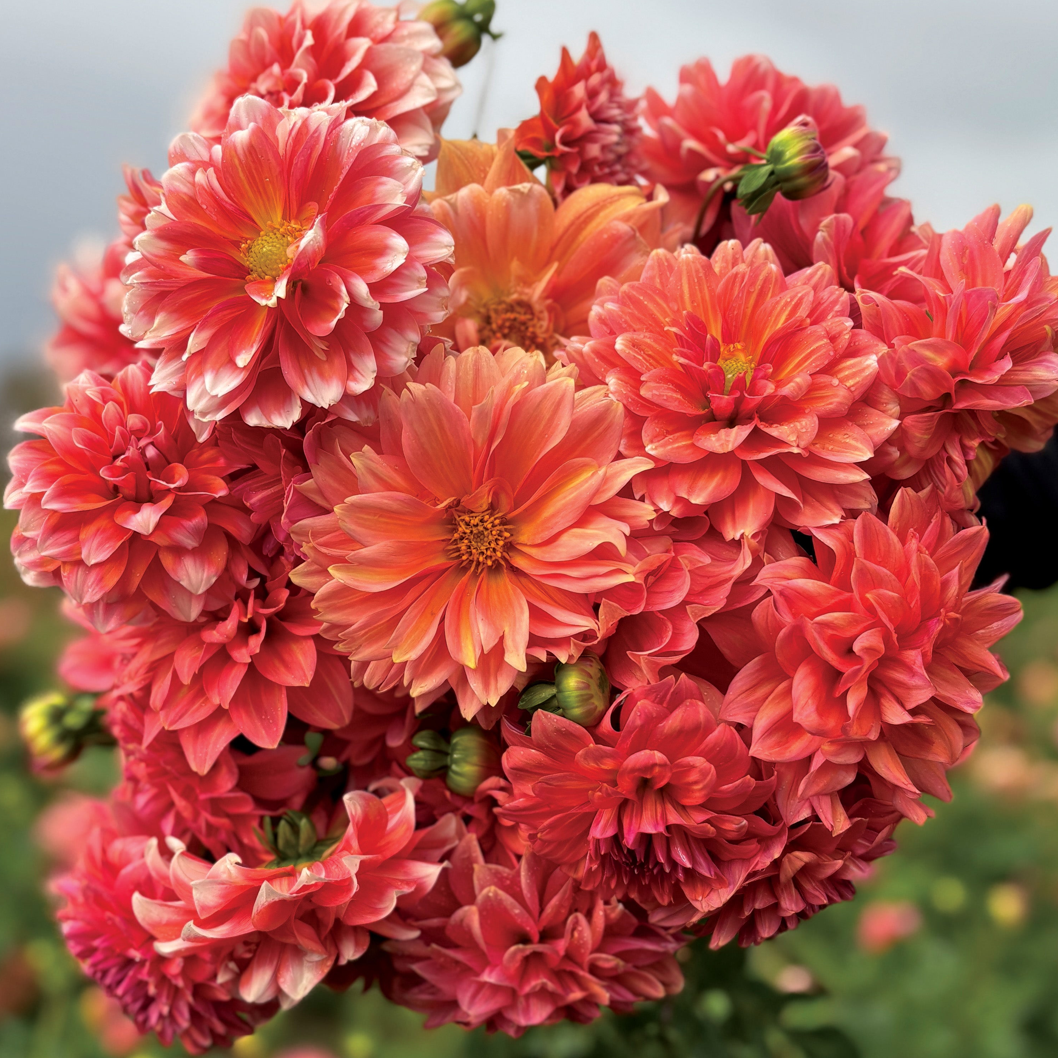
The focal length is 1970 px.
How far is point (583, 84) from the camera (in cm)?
78.1
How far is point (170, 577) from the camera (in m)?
0.73
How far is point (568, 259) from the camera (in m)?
0.76
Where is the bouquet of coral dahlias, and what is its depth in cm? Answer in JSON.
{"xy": [510, 522], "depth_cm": 72.0}
